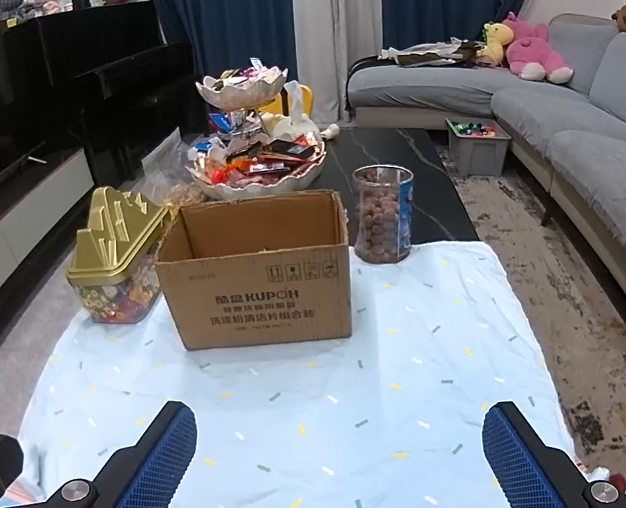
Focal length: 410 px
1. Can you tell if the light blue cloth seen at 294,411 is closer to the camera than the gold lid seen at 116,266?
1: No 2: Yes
2
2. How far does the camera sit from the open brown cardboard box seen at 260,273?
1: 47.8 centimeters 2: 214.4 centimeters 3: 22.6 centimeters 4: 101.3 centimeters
1
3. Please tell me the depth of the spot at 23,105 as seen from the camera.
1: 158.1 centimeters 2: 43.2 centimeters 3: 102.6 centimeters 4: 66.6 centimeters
1
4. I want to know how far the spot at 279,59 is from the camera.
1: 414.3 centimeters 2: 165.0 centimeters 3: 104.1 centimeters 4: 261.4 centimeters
4
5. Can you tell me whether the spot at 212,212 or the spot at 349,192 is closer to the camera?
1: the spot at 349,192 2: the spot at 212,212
2
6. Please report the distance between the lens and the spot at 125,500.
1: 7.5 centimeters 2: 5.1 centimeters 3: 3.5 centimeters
1
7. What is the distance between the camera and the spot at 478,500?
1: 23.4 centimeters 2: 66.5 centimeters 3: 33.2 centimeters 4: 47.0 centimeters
3
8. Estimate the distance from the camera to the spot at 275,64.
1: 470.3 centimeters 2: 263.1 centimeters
2
